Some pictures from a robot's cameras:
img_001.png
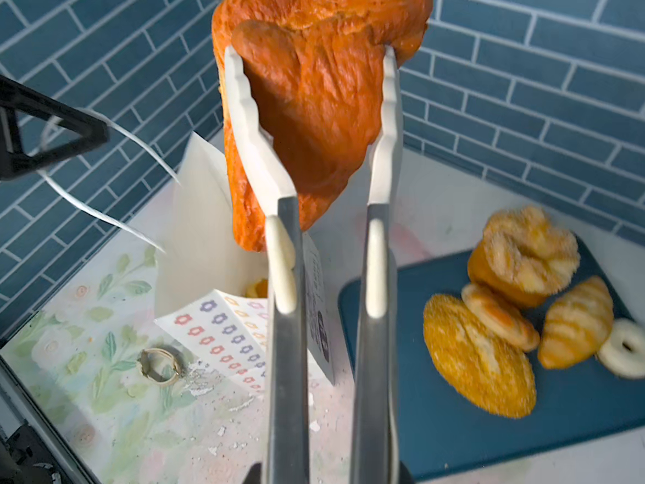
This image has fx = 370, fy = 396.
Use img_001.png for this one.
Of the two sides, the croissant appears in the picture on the right.
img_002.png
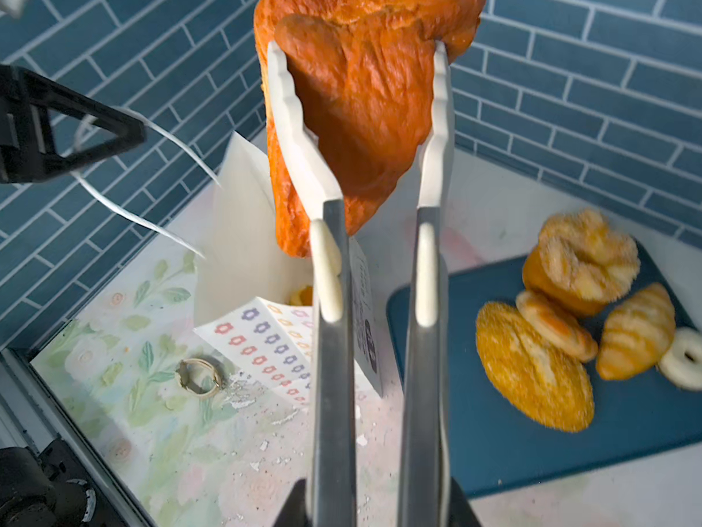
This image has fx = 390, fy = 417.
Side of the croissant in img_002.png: right.
